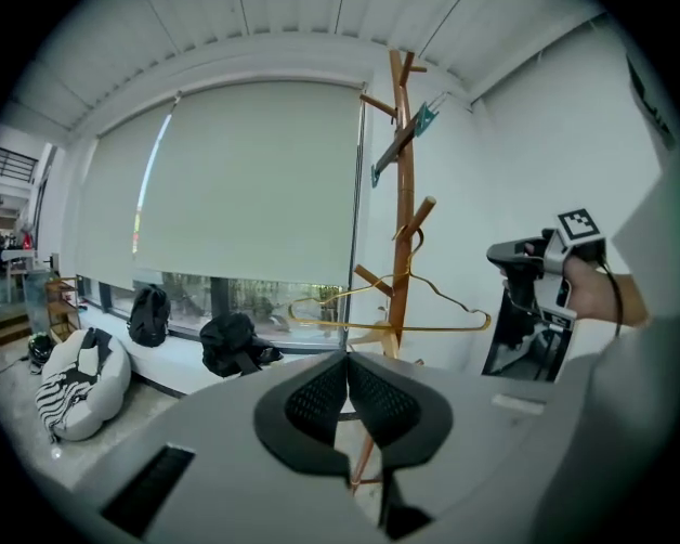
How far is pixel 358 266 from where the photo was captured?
298 mm

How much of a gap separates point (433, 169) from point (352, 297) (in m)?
1.000

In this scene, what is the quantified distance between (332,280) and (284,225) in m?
0.453

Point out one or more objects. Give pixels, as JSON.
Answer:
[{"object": "hanger", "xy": [388, 319]}]

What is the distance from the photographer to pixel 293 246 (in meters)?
0.974

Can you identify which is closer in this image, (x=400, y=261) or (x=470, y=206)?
(x=400, y=261)

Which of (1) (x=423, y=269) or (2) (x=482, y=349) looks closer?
(1) (x=423, y=269)

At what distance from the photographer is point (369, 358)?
0.098 meters

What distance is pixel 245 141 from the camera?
0.861 m

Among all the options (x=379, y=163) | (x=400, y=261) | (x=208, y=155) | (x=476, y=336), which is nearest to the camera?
(x=400, y=261)

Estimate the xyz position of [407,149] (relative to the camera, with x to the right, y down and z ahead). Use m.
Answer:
(0.135, -0.246, 0.267)

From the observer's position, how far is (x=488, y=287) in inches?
39.81

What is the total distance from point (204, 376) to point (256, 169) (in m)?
1.362

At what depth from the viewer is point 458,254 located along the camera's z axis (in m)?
0.941

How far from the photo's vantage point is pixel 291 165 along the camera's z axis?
93.0cm

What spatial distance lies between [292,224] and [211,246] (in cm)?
55.6

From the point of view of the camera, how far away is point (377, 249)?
33.35 inches

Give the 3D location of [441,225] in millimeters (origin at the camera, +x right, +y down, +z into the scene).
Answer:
(632, -287, 906)
